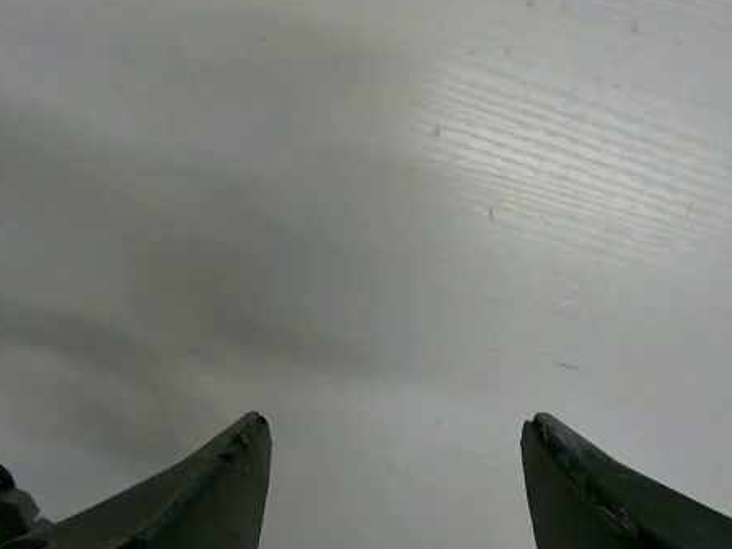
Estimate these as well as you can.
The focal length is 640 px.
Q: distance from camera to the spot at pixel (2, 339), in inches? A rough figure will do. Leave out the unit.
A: 12
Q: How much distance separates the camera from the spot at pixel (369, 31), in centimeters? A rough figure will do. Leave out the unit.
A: 26
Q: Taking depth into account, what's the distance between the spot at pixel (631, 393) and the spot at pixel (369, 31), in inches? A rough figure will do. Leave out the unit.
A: 8
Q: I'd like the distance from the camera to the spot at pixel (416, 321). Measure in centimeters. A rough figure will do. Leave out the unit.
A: 29
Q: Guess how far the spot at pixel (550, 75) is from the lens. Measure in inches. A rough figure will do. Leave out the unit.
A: 10
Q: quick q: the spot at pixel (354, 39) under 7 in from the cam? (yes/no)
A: No
